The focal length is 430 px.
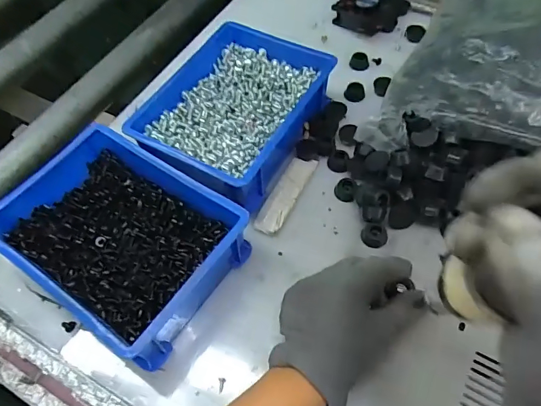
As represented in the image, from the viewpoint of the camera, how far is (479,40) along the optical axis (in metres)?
0.433

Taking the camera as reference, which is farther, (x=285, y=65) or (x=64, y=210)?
(x=285, y=65)

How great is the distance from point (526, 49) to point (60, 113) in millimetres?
528

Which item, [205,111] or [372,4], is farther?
[372,4]

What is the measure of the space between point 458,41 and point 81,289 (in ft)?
1.418

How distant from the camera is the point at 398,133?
16.85 inches

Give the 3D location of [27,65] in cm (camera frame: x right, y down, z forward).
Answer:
(-35.7, -20.1, 63.5)

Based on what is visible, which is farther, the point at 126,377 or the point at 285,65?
the point at 285,65

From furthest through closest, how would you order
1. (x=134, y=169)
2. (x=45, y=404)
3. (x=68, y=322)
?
(x=134, y=169) > (x=68, y=322) > (x=45, y=404)

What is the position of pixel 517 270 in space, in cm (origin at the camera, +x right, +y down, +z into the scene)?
(8.4, 2.3, 14.7)

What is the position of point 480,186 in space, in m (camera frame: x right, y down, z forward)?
(0.090, -0.007, 0.185)

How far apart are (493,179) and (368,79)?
1.223ft

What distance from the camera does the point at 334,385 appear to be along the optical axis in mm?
307

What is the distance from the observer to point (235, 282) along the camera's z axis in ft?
1.297

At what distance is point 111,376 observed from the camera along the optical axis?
35.5cm

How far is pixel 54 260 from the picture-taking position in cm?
37.9

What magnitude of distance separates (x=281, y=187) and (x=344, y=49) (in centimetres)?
23.2

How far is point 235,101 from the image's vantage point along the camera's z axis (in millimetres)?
474

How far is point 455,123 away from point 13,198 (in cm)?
40.6

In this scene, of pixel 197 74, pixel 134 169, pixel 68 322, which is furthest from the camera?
pixel 197 74

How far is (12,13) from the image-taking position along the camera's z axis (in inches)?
29.90

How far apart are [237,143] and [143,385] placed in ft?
0.757

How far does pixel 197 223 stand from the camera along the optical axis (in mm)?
398
